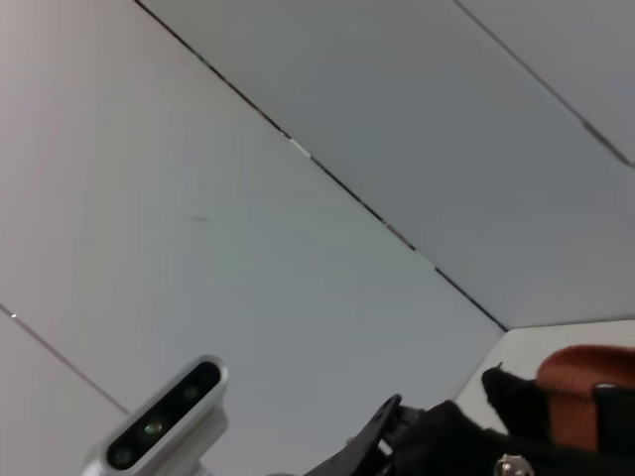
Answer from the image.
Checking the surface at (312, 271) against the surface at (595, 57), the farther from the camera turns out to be the surface at (312, 271).
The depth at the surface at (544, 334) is 0.753 m.
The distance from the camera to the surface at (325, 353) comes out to 0.791 m.
